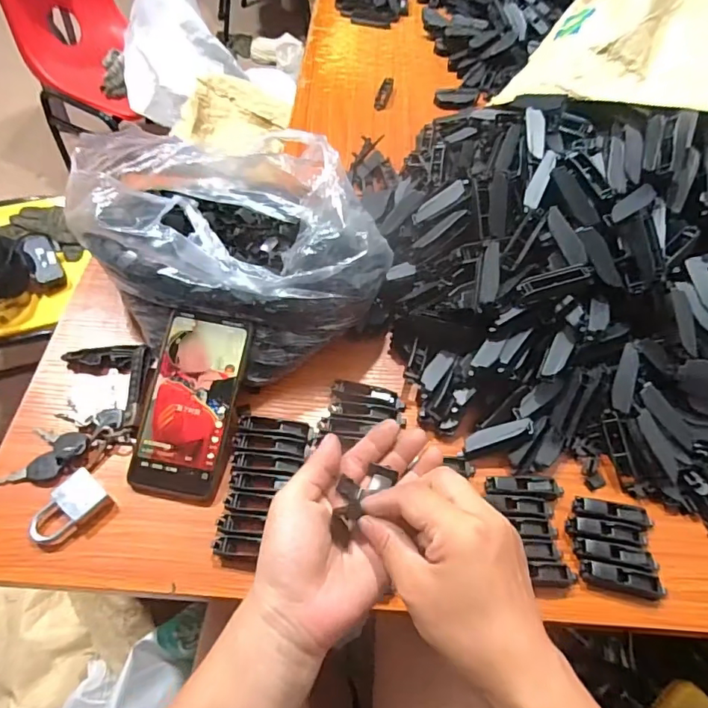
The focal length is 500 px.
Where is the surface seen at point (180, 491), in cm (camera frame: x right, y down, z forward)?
(-15.2, 12.0, 44.1)

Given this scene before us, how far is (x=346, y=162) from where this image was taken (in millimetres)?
717

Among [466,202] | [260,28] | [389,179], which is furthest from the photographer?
[260,28]

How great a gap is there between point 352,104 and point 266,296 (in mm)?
509

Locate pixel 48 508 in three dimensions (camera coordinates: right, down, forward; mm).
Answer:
(-257, 130, 423)

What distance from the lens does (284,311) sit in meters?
0.47

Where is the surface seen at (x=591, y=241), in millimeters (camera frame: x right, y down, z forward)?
(234, -111, 496)

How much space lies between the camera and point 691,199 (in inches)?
19.87

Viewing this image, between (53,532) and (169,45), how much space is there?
4.361 feet

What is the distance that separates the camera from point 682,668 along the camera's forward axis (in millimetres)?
884

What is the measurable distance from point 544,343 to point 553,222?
12.1 cm

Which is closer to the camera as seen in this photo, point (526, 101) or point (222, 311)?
point (222, 311)

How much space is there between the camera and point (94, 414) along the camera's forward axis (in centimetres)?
47.5

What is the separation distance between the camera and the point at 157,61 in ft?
4.26

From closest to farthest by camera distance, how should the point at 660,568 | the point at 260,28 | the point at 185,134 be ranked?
the point at 660,568, the point at 185,134, the point at 260,28

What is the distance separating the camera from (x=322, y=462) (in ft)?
1.01

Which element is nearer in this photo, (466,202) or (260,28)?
(466,202)

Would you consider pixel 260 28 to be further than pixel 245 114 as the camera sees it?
Yes

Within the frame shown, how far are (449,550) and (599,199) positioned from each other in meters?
0.40

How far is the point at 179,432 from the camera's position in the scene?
0.45 metres

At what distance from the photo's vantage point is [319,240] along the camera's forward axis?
1.544ft

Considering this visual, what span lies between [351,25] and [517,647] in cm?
105.7

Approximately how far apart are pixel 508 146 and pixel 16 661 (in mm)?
1018
